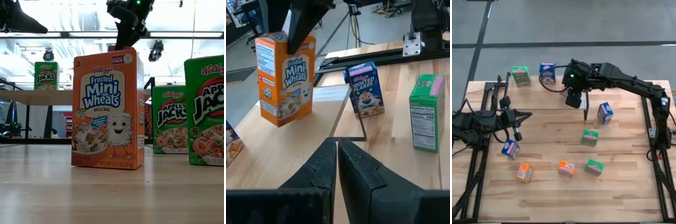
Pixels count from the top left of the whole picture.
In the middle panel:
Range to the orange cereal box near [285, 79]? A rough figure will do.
Approximately 28 cm.

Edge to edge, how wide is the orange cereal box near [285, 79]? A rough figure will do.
It's about 8 cm across.

